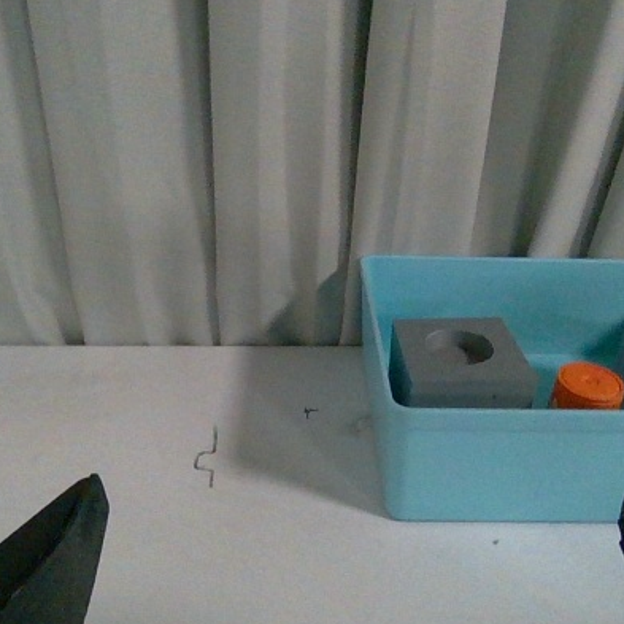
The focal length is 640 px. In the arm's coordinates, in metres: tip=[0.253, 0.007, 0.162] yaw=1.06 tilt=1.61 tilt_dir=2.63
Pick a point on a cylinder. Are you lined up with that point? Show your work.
Cylinder: pixel (589, 385)
Going straight down, the gripper lands: below the image
Error right in the image ≈ 0.214 m
Error up in the image ≈ 0.314 m
Image right, in the arm's axes = (cos(yaw), sin(yaw)) = (cos(1.06), sin(1.06)) = (0.489, 0.872)
Image up, in the arm's axes = (-sin(yaw), cos(yaw)) = (-0.872, 0.489)
Move = error right · image right + error up · image up = 0.214 · (0.489, 0.872) + 0.314 · (-0.872, 0.489) = (-0.169, 0.340) m
New position = tip + move = (0.253, 0.007) + (-0.169, 0.340) = (0.084, 0.347) m
Distance to move = √((-0.169)² + 0.340²) = 0.380 m
Lined up (within 0.02 m)? 0.380 ≥ 0.02, so no
